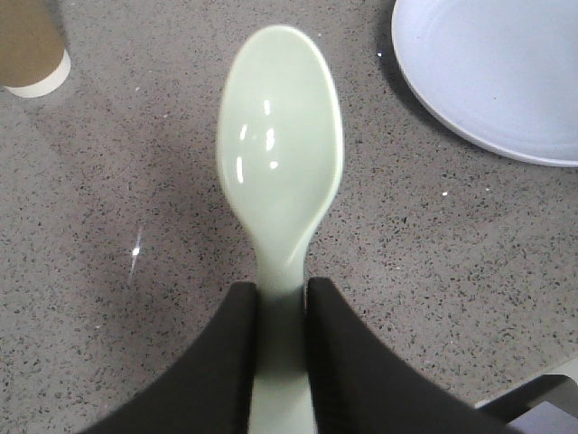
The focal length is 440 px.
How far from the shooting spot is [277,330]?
0.110 m

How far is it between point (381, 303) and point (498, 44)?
0.222 meters

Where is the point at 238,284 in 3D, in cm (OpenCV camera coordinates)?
(-1.0, 2.2, 11.3)

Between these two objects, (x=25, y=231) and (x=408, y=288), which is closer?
(x=408, y=288)

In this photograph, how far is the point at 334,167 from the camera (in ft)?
0.398

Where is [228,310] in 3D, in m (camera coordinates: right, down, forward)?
(-0.010, 0.025, 0.098)

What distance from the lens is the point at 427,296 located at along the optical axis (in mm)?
281

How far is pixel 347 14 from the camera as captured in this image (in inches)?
15.15

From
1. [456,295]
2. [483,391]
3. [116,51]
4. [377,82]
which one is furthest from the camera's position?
[116,51]

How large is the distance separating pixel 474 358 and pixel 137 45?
0.353m

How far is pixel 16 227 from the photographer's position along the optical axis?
0.328m

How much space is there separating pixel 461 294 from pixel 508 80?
16.6 centimetres

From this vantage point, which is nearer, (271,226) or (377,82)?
(271,226)

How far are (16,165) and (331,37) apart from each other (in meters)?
0.273

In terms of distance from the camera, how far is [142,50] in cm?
39.0

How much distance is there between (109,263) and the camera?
0.309 m

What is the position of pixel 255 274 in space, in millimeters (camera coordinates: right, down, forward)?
(-14, 50, 296)

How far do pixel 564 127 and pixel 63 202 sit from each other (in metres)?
0.360

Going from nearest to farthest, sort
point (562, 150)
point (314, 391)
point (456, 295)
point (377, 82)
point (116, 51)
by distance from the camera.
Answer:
1. point (314, 391)
2. point (456, 295)
3. point (562, 150)
4. point (377, 82)
5. point (116, 51)

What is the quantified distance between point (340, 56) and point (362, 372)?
0.328 metres

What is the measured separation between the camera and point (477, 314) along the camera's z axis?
27.5 centimetres

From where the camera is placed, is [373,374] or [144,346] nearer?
[373,374]

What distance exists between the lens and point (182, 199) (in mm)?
324
